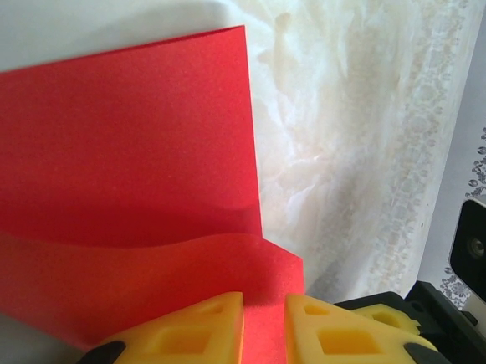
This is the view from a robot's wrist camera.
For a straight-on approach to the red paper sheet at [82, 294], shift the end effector 4 cm left and 3 cm up.
